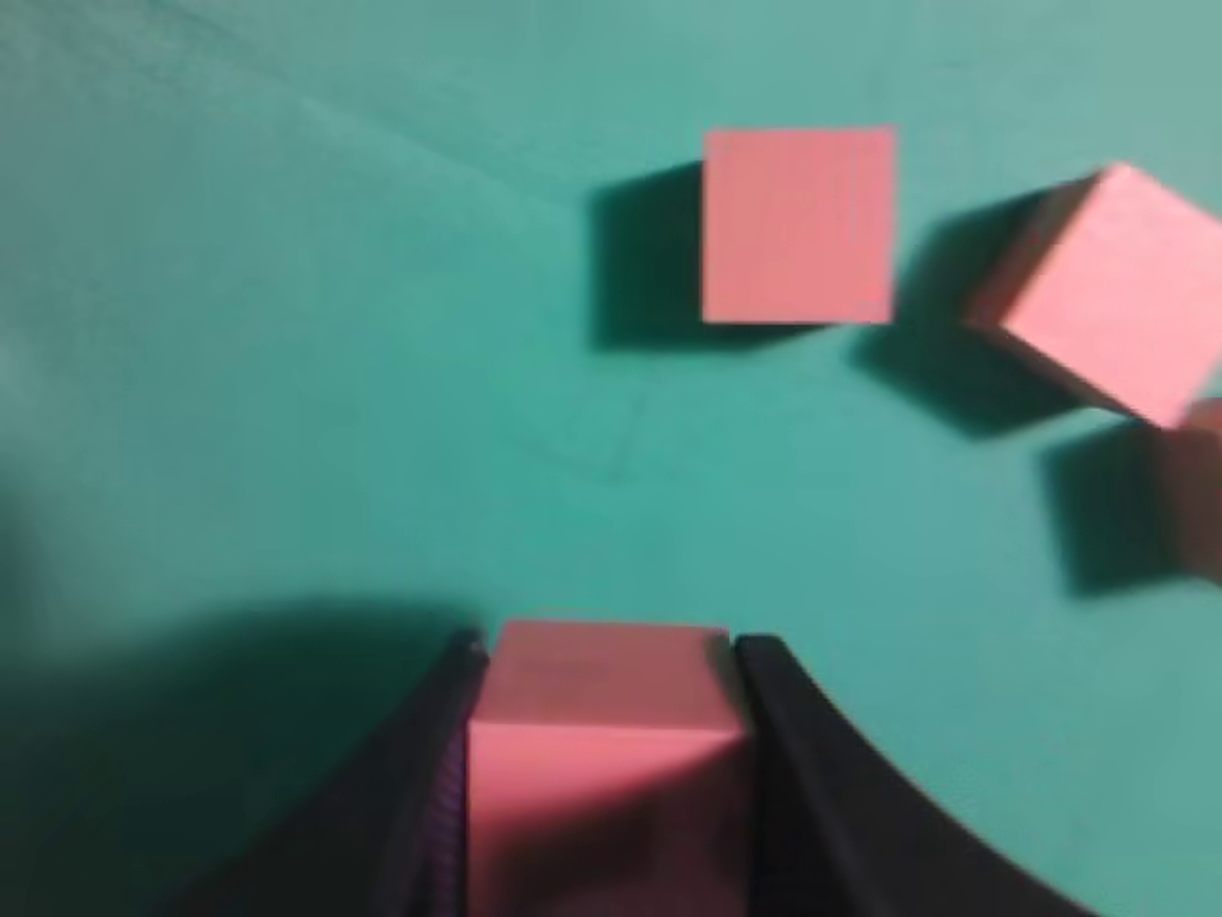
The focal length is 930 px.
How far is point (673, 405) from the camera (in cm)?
19.3
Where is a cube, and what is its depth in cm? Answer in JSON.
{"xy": [799, 201], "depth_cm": 15.6}
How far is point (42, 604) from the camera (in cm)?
22.1
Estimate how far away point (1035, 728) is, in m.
0.20
